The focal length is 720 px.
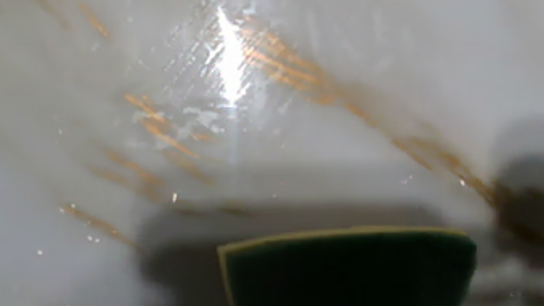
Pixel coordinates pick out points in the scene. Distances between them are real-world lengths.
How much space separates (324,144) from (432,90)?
0.038 meters

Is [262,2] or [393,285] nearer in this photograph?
[393,285]

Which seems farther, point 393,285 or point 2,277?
point 2,277

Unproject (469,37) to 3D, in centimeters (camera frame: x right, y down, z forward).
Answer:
(6.2, -3.6, 23.5)

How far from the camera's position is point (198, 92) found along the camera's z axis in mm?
227

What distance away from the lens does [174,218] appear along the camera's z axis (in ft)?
0.745

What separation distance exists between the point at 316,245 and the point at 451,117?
0.096 metres

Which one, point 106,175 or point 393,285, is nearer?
point 393,285

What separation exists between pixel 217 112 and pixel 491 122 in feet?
0.286

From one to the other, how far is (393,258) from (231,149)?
0.084m

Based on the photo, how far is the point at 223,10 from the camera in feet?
0.746

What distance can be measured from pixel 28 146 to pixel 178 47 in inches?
2.22

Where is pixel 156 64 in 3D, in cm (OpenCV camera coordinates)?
(-3.6, -2.7, 22.6)

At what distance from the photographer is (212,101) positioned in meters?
0.228

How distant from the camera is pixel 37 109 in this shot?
22.2 centimetres

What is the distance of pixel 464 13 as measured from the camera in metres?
0.235

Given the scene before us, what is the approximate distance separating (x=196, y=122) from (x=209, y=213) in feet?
0.096

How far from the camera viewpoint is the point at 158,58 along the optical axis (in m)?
0.226

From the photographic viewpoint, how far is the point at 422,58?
0.234 metres

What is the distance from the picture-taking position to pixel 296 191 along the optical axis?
23.1 centimetres

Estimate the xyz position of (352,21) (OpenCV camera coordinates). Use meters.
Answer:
(0.025, -0.041, 0.232)
